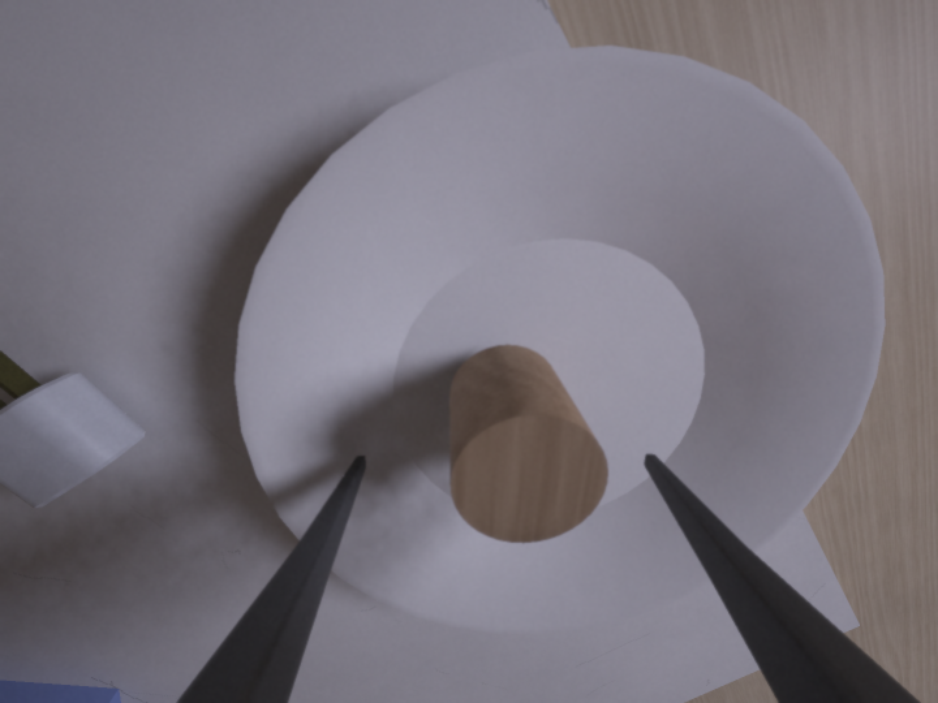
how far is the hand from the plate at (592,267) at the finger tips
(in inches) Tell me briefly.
2.3 in in a straight line.
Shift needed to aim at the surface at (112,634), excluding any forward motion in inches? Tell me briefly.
Go 5.9 in left and 3.5 in down.
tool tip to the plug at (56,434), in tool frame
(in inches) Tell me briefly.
About 4.6 in left, 0.6 in up and 0.4 in back.
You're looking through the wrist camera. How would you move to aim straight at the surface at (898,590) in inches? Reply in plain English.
7.0 in right and 3.5 in down to line up with the surface at (898,590).
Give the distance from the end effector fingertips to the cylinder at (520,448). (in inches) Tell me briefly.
1.5 in.
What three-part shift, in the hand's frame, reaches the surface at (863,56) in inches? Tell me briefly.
You'd move 3.4 in right, 4.1 in up and 0.9 in forward.
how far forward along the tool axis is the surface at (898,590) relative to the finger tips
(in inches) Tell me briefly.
Looks like 1.0 in.
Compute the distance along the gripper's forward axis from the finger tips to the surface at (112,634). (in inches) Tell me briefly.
About 0.3 in.
